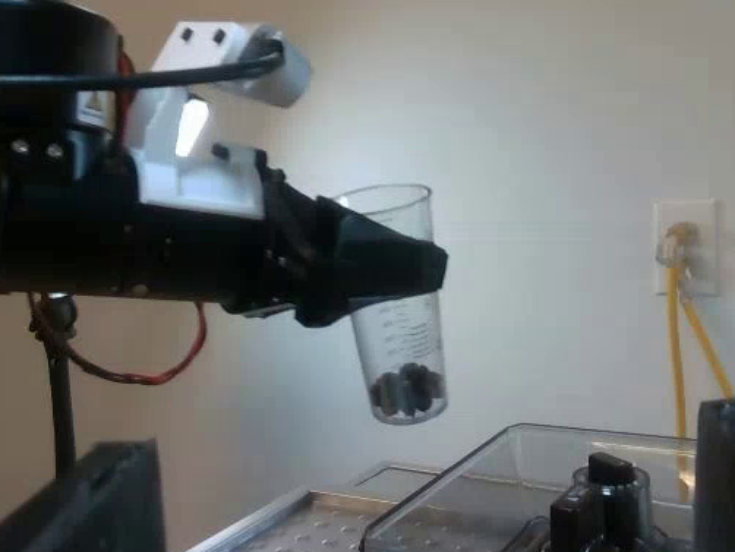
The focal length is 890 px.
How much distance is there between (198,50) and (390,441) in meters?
1.02

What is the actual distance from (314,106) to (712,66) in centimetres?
58.3

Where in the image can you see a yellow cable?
[675, 341]

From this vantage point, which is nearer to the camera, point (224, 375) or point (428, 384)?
point (428, 384)

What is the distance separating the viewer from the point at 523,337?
1213 millimetres

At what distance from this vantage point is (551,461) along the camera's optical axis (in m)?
0.46

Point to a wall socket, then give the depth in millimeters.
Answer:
[683,246], 1096 millimeters

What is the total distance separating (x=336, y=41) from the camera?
134.7cm

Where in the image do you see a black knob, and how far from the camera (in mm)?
(611, 469), 388 mm

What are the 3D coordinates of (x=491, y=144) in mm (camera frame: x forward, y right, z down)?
(1223, 170, -181)

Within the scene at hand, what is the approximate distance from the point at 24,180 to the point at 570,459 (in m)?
0.28

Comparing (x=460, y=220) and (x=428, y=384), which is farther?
(x=460, y=220)

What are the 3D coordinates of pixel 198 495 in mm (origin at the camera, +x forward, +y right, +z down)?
(1533, -285, 372)

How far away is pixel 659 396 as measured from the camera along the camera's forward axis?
111.8 centimetres

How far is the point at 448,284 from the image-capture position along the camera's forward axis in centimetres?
127.2

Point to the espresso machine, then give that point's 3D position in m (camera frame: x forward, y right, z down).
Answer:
(287, 546), at (0.491, -0.043, 0.148)

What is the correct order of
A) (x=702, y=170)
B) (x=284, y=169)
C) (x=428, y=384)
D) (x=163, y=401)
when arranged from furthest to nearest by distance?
(x=163, y=401) → (x=284, y=169) → (x=702, y=170) → (x=428, y=384)

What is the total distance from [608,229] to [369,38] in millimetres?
454

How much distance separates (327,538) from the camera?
0.50m

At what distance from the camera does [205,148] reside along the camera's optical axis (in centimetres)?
38.8

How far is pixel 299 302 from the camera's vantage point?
385 millimetres

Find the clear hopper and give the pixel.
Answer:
[521, 480]
